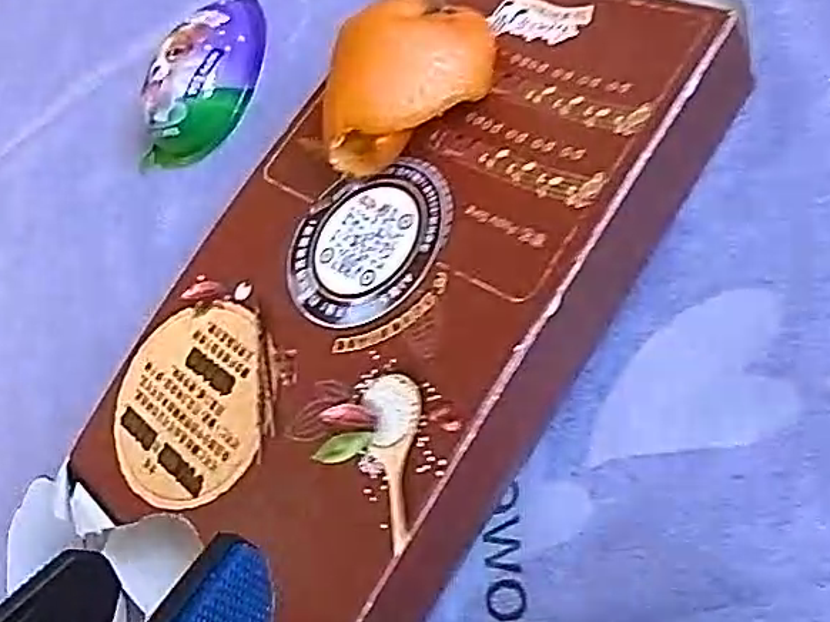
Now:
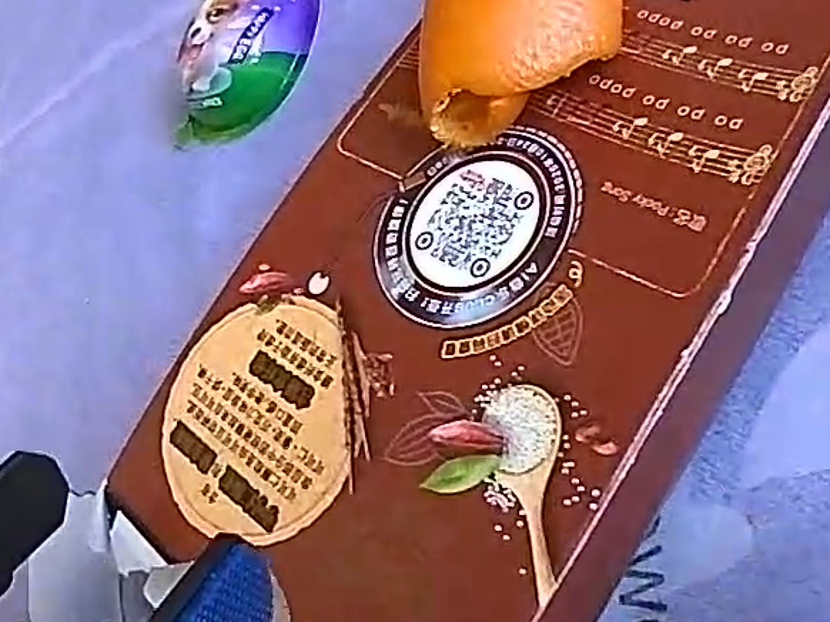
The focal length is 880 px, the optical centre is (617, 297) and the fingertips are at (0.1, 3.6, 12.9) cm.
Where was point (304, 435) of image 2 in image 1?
[226, 417]
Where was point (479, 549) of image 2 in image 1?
[353, 509]
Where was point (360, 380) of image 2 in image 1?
[270, 371]
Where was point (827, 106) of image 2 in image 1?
[655, 137]
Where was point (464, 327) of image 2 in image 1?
[352, 327]
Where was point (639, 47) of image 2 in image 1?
[508, 88]
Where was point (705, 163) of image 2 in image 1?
[549, 188]
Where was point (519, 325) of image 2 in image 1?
[394, 326]
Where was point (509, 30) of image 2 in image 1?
[392, 78]
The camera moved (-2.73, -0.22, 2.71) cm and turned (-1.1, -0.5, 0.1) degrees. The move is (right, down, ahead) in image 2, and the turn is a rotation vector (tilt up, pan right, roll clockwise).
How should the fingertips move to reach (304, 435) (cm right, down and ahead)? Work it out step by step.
Same point in image 1: (226, 417)
Lens distortion: too large to triangulate
Depth by eye ≈ 15.3 cm
Right of the camera ≈ -5.7 cm
Down from the camera ≈ 2.5 cm
From the fingertips = (right, down, depth) - fingertips = (-5.7, 2.5, 15.3) - (0.1, 3.6, 12.9) = (-5.8, -1.1, 2.4) cm
Between the fingers? no
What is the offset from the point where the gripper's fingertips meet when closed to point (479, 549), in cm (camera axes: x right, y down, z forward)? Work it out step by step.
Same point in image 1: (353, 509)
Lens distortion: too large to triangulate
Depth by eye ≈ 13.3 cm
Right of the camera ≈ -2.2 cm
Down from the camera ≈ 4.0 cm
From the fingertips = (right, down, depth) - fingertips = (-2.2, 4.0, 13.3) - (0.1, 3.6, 12.9) = (-2.3, 0.4, 0.4) cm
Between the fingers? maybe
